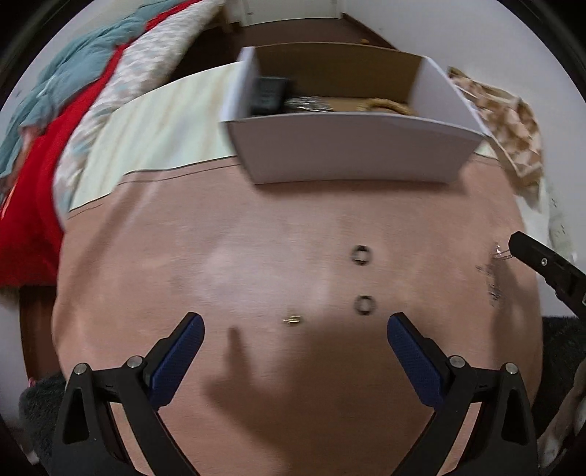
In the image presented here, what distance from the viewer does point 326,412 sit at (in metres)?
0.123

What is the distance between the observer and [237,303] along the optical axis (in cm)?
14.8

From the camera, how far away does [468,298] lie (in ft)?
0.450

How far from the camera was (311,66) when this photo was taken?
165mm

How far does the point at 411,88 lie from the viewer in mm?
177

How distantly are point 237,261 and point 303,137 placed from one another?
9.5cm

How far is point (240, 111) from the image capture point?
12.3cm

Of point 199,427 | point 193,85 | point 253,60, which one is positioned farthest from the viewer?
point 193,85

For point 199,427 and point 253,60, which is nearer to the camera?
point 199,427

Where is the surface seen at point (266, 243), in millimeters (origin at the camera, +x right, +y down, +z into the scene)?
(-20, -4, 160)

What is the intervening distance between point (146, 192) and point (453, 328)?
0.291 m

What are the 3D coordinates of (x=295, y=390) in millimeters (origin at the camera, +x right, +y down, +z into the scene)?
(0, 95, 129)

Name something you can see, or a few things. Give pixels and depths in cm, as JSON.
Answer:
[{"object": "small gold earring", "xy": [292, 320], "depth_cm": 14.3}, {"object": "pink blanket", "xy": [256, 366], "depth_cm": 13.5}, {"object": "box", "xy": [348, 150], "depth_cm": 13.4}]

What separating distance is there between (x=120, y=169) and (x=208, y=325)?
0.714 ft

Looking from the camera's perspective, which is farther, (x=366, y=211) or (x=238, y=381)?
(x=366, y=211)

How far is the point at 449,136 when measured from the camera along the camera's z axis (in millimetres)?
109

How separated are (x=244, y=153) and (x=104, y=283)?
17.8 centimetres

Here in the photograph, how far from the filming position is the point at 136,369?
2.26 inches
